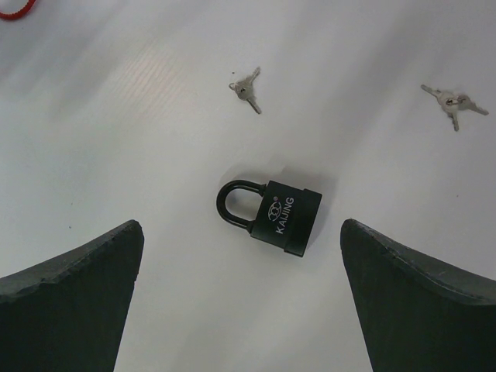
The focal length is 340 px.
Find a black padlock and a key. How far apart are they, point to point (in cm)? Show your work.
Black padlock: at (280, 226), depth ≈ 28.1 cm
Key: at (242, 87), depth ≈ 33.5 cm
Gap in the image plane ≈ 13.7 cm
Depth gap = 33.5 − 28.1 = 5.4 cm
Straight-line distance = √(gap in the image plane² + depth gap²) = √(13.7² + 5.4²) = 14.7 cm
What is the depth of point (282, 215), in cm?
28.2
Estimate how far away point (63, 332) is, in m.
0.084
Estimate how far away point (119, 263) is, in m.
0.122
